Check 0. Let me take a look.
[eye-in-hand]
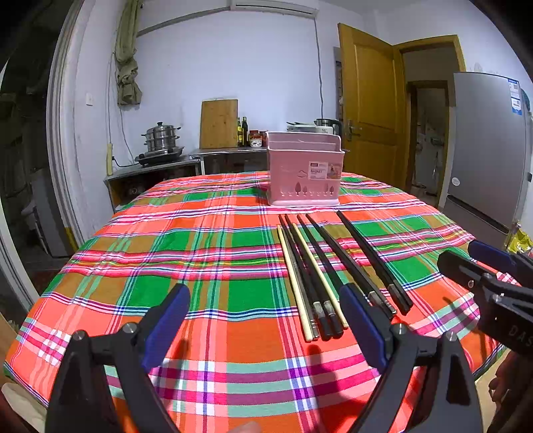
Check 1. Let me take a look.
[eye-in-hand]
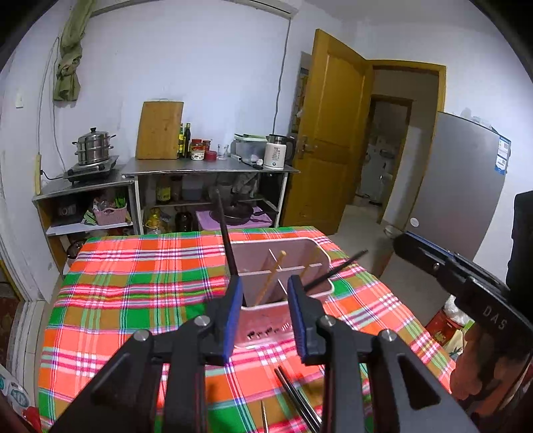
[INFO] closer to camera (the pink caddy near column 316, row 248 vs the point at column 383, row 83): the pink caddy near column 316, row 248
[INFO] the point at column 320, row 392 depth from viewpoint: 0.22 m
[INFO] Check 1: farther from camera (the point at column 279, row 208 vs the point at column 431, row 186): the point at column 279, row 208
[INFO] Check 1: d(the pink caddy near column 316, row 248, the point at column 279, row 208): 1.26 m
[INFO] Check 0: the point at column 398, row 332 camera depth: 0.06 m
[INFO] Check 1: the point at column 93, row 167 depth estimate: 0.82 m
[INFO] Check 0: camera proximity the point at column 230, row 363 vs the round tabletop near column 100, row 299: the point at column 230, row 363
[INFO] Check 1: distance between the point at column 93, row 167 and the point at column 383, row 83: 3.68 m
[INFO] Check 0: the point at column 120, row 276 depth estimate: 0.20 m
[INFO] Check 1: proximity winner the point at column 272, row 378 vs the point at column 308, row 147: the point at column 272, row 378
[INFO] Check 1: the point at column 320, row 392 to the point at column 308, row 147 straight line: 1.57 m
